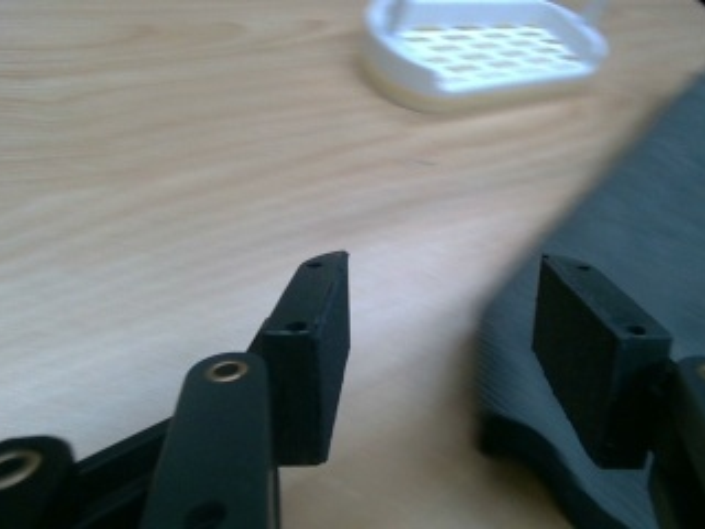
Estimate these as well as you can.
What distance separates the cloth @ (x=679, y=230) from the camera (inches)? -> The depth is 9.1in.
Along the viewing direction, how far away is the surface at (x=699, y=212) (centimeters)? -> About 24.1cm.
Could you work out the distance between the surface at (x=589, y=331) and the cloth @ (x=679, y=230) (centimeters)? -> My estimate is 20.3cm.
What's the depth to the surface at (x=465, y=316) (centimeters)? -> About 17.9cm from the camera.
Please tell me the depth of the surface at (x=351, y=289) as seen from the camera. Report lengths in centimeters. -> The camera is 17.5cm from the surface at (x=351, y=289).
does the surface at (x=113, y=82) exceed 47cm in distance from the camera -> no
